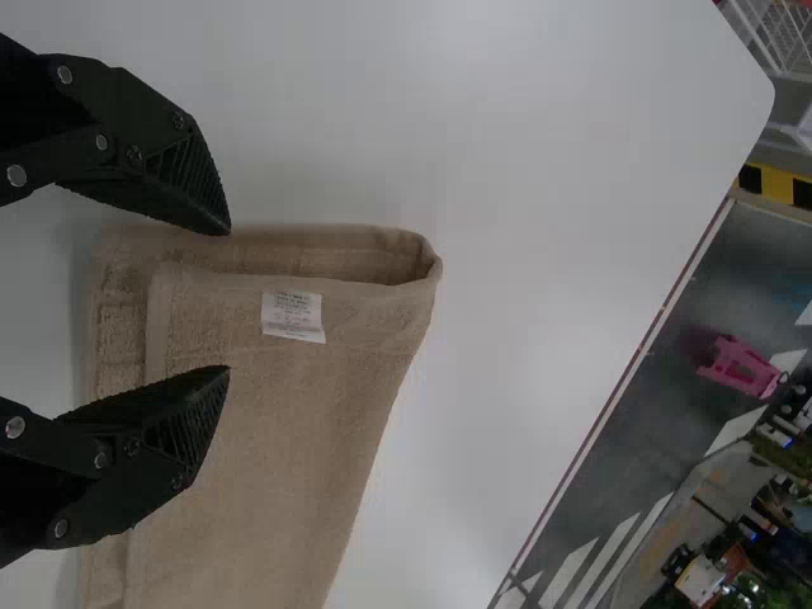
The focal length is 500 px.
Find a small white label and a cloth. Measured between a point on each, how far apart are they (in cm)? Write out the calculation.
Small white label: pixel (292, 314), depth ~ 23.9 cm
Cloth: pixel (258, 533), depth ~ 32.6 cm
Offset across the image ~ 15.3 cm
Depth offset = 32.6 - 23.9 = 8.7 cm
Total distance = sqrt(offset across the image**2 + depth offset**2) = sqrt(15.3**2 + 8.7**2) = 17.6 cm
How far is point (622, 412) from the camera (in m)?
3.329
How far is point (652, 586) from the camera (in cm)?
835.7
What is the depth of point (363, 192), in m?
0.254
